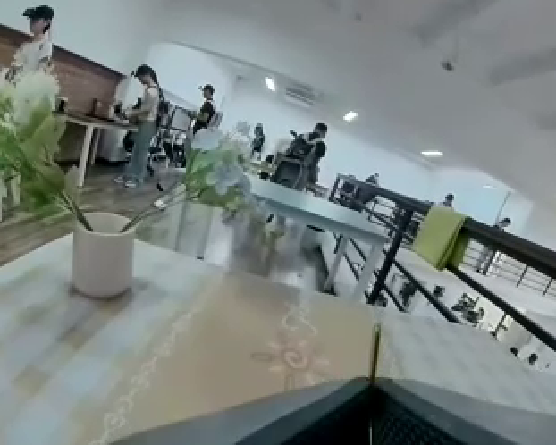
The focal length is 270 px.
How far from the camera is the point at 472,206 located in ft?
13.70

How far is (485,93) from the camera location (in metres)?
3.44

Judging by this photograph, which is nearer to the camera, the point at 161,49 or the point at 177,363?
the point at 177,363

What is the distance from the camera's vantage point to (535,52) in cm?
216.7

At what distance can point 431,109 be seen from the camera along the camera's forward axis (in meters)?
3.75

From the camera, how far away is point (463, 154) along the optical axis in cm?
382.2

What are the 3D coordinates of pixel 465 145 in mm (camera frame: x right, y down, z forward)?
(3067, -1414, 3784)

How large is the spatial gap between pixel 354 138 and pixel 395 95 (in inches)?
50.13

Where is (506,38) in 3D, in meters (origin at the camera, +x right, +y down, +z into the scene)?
(2.655, -2.509, 2.304)

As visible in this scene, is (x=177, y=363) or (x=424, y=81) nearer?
(x=177, y=363)

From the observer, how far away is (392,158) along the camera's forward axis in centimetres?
479.2

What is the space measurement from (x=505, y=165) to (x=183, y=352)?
538.4cm

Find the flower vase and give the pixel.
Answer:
(104,260)

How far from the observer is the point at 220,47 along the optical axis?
3831 millimetres

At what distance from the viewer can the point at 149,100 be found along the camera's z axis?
3.60m

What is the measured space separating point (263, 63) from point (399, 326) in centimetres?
426.4

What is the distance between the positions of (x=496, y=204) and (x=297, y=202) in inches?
180.67

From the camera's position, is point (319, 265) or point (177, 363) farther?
point (319, 265)
